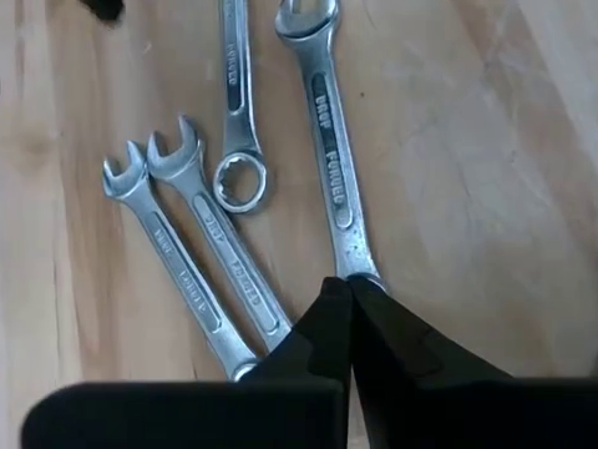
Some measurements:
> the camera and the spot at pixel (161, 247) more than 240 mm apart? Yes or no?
no
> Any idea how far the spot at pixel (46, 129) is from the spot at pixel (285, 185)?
122 mm
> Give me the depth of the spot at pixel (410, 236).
109 mm
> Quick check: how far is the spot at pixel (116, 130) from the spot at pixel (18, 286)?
82 mm
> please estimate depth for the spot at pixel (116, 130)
163 mm
